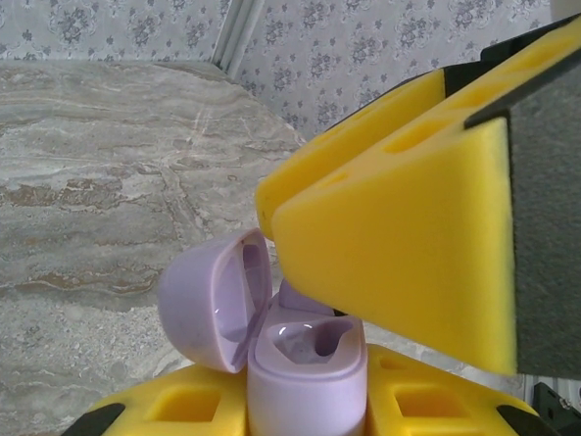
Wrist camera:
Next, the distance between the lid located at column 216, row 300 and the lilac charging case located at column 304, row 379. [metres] about 0.018 metres
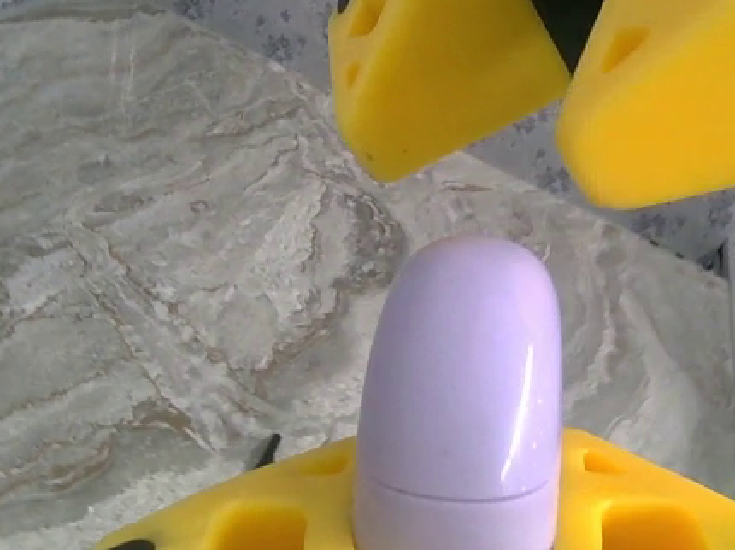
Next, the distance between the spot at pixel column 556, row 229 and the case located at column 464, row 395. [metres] about 0.576 metres
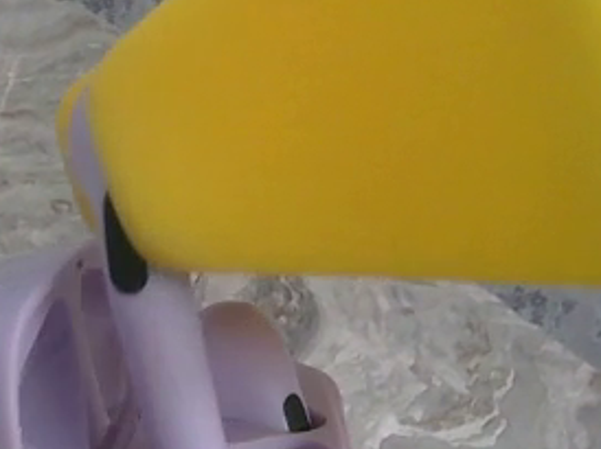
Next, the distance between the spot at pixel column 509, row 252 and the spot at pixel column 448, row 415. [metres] about 0.460 metres
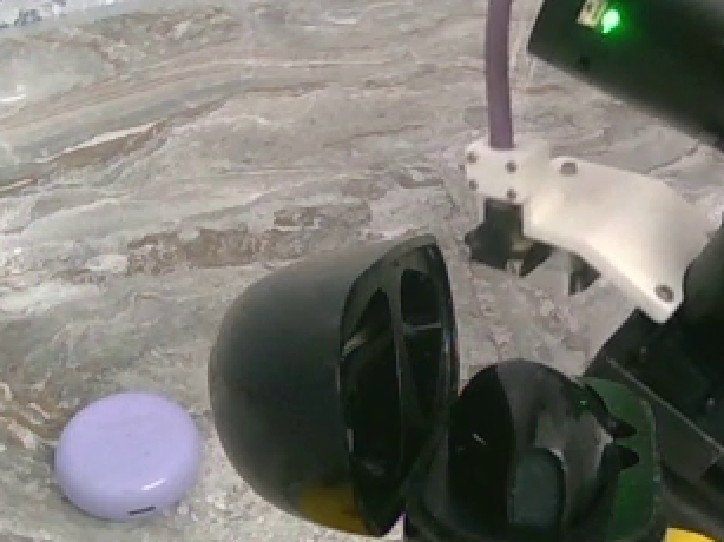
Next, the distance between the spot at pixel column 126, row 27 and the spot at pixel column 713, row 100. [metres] about 0.453 metres
